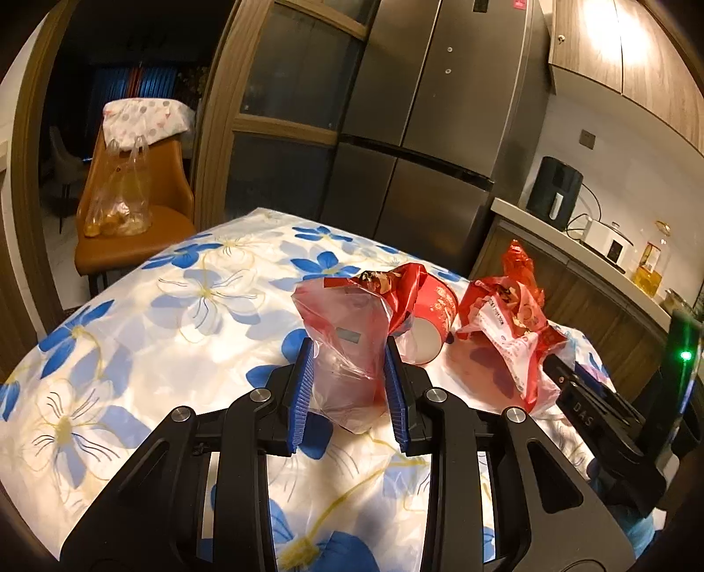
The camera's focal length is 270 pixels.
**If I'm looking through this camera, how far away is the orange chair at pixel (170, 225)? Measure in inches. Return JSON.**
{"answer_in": 29.4}

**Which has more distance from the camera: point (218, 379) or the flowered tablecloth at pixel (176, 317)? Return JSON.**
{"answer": "flowered tablecloth at pixel (176, 317)"}

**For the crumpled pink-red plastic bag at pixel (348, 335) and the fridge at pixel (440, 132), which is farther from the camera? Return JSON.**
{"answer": "fridge"}

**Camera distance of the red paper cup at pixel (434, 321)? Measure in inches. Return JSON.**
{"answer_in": 8.2}

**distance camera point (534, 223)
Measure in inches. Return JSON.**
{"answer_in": 28.7}

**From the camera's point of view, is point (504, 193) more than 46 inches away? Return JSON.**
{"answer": false}

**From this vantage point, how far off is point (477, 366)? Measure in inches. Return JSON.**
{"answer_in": 9.7}

